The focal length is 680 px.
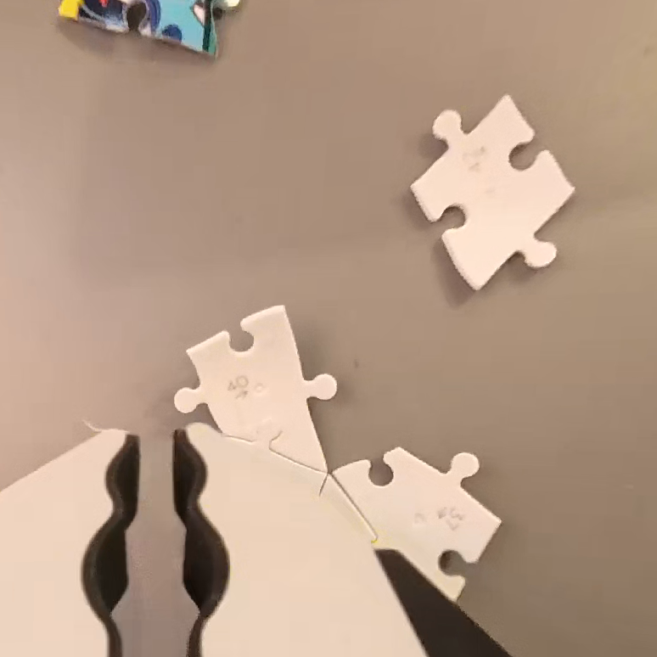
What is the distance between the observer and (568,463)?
0.17m

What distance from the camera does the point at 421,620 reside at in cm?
8.2

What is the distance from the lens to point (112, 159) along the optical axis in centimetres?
17.6

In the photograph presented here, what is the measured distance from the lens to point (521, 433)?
170 millimetres
